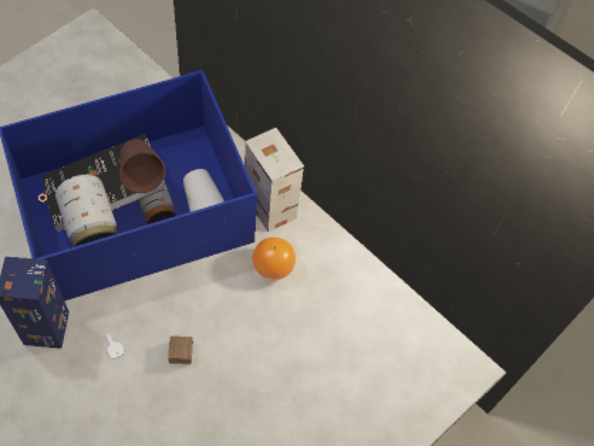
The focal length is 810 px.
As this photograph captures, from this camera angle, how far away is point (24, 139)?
149.2cm

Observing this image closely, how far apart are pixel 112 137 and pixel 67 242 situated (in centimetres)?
23.4

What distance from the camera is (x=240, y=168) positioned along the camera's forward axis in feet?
4.741

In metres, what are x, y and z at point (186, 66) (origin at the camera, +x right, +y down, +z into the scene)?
(-0.306, -0.437, 2.235)

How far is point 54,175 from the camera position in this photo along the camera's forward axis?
1.543 meters

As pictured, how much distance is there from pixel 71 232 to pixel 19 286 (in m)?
0.167

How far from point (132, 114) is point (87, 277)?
34.6 cm

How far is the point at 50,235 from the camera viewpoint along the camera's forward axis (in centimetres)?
152.3

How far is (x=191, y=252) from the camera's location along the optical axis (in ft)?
4.874

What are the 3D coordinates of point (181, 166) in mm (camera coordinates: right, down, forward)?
(-234, -114, 1624)

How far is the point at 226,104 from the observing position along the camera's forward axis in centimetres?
219.5

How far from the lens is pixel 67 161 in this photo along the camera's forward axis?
5.236 feet

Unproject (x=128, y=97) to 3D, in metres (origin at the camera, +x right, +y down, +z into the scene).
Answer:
(-0.319, -0.239, 1.512)

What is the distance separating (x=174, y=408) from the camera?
1371mm

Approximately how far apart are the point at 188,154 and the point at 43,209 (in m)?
0.314

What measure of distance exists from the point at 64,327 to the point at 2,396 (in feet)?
0.534

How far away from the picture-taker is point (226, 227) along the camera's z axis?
1461 millimetres
